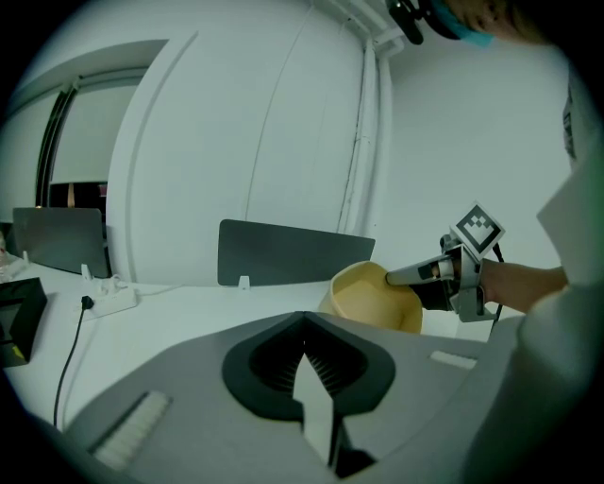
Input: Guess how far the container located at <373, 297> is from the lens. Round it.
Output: 24 cm
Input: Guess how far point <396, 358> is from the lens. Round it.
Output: 4 cm
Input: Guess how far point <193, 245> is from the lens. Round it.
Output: 47 cm
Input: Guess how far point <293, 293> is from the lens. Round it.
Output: 54 cm
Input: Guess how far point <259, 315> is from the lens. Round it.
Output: 39 cm
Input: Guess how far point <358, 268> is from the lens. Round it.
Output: 23 cm
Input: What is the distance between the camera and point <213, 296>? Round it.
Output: 41 cm
